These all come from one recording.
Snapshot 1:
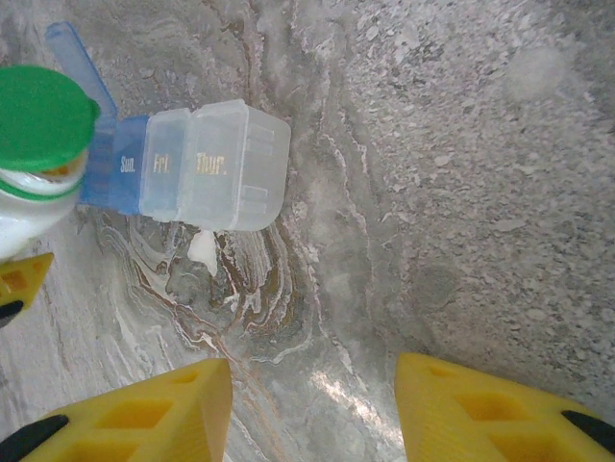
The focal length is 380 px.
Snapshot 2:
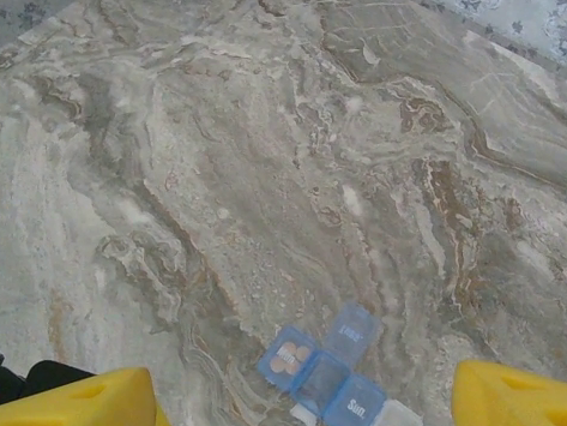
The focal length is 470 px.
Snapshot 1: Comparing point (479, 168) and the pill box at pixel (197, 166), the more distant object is the pill box at pixel (197, 166).
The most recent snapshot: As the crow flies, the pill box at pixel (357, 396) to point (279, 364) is 5.8 cm.
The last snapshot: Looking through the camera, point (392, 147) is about 43.7 cm away.
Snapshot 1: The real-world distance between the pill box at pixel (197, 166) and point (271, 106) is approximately 3.5 cm.
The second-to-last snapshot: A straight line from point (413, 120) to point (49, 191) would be 13.7 cm long.
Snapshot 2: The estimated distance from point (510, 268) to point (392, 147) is 14.9 cm.
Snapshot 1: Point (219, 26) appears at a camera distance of 15.7 cm.
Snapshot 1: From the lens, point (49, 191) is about 14.4 cm away.
